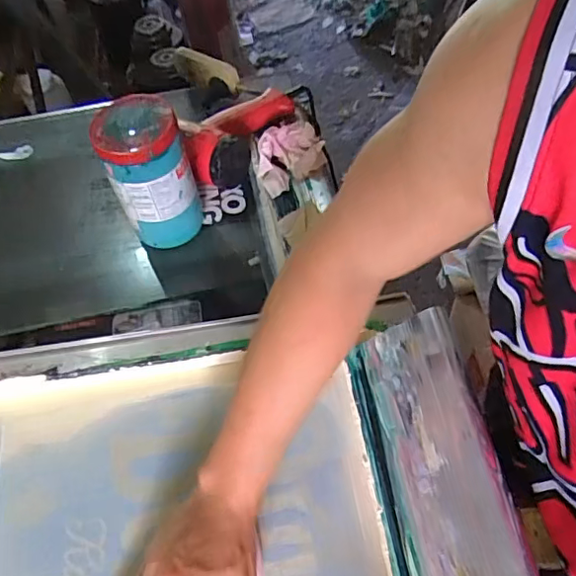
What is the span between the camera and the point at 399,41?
2633mm

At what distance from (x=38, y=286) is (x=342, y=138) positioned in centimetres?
170.7

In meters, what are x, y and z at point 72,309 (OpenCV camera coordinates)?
(-0.297, 0.029, 0.781)

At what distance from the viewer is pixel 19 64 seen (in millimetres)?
2429

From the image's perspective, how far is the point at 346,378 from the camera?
58.3 cm

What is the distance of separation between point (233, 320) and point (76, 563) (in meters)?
0.264

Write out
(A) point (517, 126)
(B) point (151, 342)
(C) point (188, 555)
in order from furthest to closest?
(B) point (151, 342)
(C) point (188, 555)
(A) point (517, 126)

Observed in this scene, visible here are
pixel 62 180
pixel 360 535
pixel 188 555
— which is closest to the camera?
pixel 188 555

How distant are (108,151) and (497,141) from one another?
44.9cm

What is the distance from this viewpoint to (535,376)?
1.190 ft

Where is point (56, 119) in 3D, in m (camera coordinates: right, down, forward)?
(-0.367, -0.269, 0.890)

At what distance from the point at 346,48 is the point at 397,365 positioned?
7.698ft

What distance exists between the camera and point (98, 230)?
2.511 feet

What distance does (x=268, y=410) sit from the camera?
0.453 metres

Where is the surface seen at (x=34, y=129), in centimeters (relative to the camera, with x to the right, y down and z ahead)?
(-40.0, -25.0, 88.5)

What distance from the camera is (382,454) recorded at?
0.532 m

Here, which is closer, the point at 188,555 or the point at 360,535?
the point at 188,555

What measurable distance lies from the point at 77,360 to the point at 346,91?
2132 mm

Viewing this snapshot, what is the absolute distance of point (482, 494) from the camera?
1.486 feet

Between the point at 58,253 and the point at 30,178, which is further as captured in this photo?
the point at 30,178

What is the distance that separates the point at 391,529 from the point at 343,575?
0.058 meters

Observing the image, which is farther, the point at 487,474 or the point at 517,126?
the point at 487,474

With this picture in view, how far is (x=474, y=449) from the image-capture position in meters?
0.468
